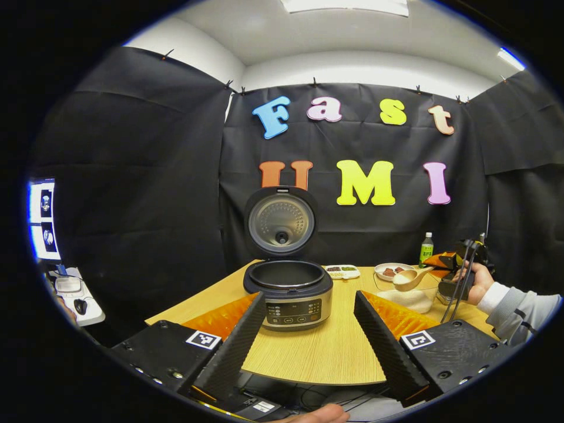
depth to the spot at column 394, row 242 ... 915 millimetres
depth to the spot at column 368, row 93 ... 939 millimetres
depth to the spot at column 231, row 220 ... 1156 millimetres
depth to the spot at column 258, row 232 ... 547 millimetres
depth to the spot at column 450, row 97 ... 750 millimetres
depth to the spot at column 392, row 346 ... 57 millimetres
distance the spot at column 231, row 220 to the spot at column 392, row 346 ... 1161 millimetres
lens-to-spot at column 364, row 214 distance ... 972 millimetres
